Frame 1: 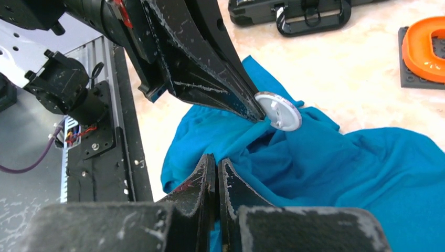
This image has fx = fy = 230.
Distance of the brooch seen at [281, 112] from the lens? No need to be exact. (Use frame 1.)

Approx. 0.17 metres.

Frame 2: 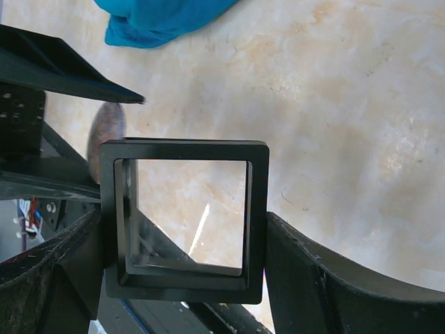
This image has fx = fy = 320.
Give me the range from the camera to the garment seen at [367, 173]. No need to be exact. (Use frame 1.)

Approx. 0.29 metres.

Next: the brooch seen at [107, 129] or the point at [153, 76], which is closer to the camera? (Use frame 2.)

The brooch seen at [107, 129].

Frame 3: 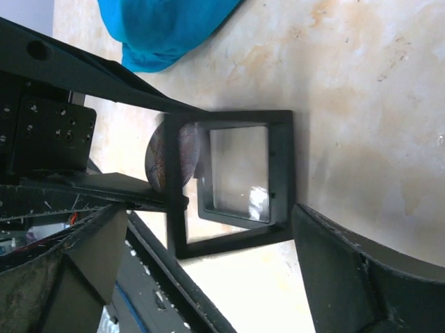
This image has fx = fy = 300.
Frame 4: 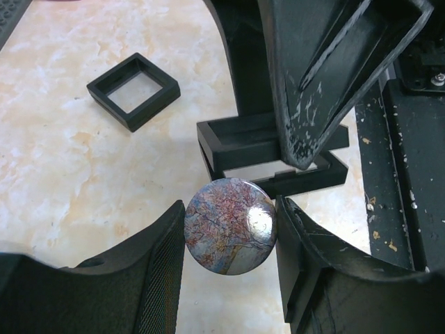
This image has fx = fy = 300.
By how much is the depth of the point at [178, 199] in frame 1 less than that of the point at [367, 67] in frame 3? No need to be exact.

0.06 metres.

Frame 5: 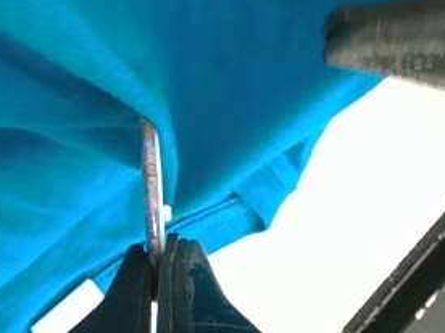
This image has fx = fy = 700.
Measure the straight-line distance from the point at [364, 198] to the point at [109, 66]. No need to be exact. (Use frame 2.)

Approx. 0.28 metres.

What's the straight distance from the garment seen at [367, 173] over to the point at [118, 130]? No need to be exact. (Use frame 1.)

Approx. 0.43 metres.

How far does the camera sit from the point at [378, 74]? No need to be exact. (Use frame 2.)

Approx. 0.19 metres.

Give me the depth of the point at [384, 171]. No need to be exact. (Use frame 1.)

Approx. 0.28 metres.

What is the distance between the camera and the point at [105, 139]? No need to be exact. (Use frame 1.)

Approx. 0.44 metres.

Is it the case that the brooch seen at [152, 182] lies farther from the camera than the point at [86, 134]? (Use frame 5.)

No.

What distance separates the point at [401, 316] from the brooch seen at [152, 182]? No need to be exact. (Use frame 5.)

Approx. 0.25 metres.

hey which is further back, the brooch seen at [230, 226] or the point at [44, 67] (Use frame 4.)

The point at [44, 67].

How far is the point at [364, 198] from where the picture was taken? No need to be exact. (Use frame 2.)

Approx. 0.19 metres.

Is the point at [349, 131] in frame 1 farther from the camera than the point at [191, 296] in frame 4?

Yes.

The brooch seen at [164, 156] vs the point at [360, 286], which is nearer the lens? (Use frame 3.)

The point at [360, 286].

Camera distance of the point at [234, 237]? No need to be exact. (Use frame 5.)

Approx. 0.26 metres.

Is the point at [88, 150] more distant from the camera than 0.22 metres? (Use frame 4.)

Yes.

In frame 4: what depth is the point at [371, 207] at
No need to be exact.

Approx. 0.27 metres.

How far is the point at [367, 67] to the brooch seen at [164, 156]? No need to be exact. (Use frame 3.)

Approx. 0.10 metres.

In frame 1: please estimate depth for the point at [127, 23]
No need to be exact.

Approx. 0.13 metres.

